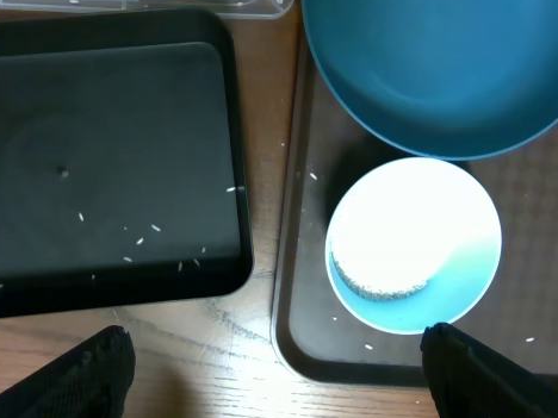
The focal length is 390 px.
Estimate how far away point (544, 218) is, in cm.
30.6
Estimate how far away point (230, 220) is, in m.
0.29
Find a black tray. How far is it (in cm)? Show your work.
Position in the image: (66, 117)
Edges: (51, 21), (73, 308)
Apparent size = √((73 − 51)² + (308 − 21)²) = 288 px
Physical size ≈ 20.3 cm
Distance = focal length × physical size ÷ apparent size = 390 × 20.3 ÷ 288 = 27.5 cm
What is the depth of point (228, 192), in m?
0.29
